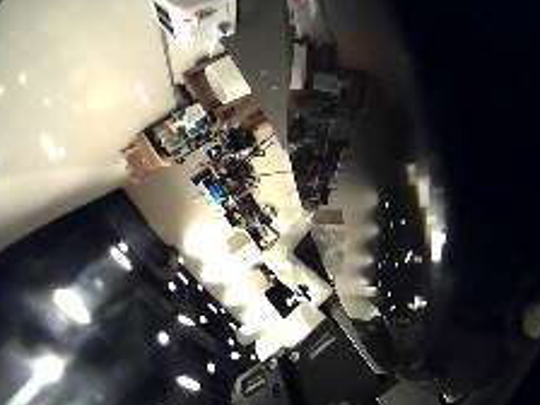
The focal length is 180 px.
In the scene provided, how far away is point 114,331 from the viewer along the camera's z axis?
6.678ft

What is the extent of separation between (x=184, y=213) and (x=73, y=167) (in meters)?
4.52

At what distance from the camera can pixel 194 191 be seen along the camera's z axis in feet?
18.16

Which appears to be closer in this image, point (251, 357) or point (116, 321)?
point (116, 321)

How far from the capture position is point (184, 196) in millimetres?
5514

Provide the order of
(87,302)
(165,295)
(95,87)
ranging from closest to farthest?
(95,87), (87,302), (165,295)

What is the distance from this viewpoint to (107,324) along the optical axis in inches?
78.44

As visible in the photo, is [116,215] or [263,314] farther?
[263,314]

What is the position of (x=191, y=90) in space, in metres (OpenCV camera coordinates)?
(-0.546, -0.830, 1.119)

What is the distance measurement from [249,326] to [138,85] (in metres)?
8.03

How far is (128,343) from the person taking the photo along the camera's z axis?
2142mm

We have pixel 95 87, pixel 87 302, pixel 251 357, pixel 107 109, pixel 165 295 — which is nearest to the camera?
pixel 95 87

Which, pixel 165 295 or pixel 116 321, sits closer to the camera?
pixel 116 321

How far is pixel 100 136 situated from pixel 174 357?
446.7cm

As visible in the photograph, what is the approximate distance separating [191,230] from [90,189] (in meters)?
3.69

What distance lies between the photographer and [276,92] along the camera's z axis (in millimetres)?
537

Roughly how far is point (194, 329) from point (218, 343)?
43.71 inches

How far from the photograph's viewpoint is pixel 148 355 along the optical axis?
7.636 feet

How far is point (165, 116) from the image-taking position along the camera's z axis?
1.87 m

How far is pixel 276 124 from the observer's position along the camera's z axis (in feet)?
2.21

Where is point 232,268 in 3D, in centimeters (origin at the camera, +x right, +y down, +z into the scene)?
(-130.6, 242.3, 631.0)

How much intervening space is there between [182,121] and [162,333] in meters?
4.28

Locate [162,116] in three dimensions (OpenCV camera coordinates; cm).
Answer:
(-126.6, -105.4, 183.4)
